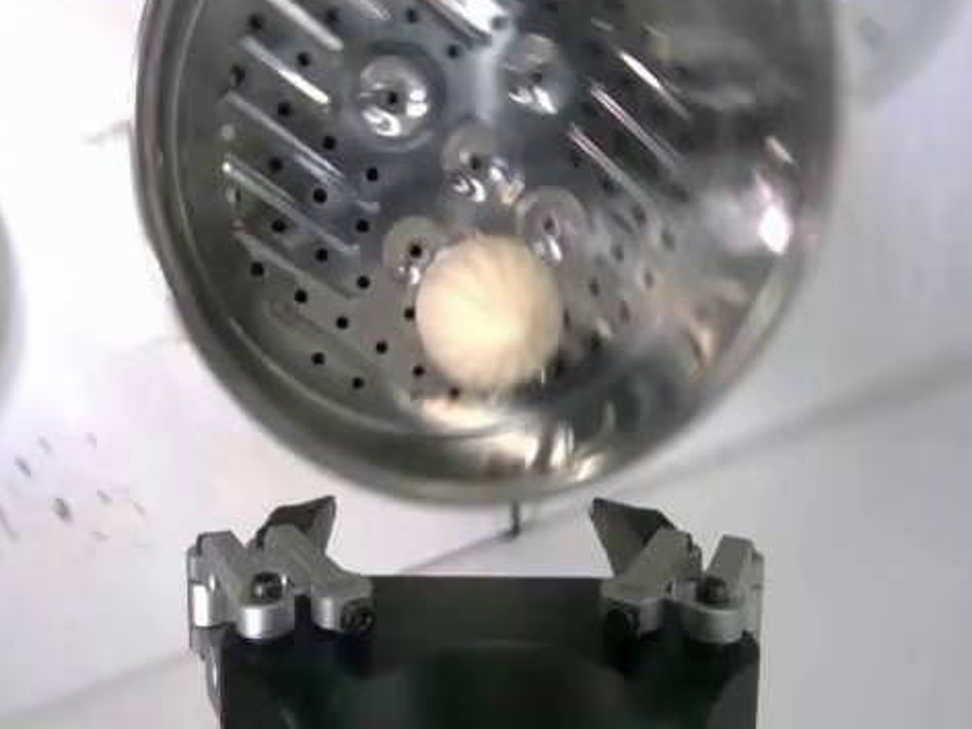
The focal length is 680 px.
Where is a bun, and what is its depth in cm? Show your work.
Position in the image: (484, 311)
Edges: (453, 243), (524, 385)
Size in pixels = sqrt((524 - 453)^2 + (385 - 243)^2) = 159 px
Real size: about 8.4 cm
Distance = focal length * real size / size in pixels = 680 * 8.4 / 159 = 35.9 cm
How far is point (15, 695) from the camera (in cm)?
48.9
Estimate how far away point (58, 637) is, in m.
0.491
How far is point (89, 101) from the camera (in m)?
0.425
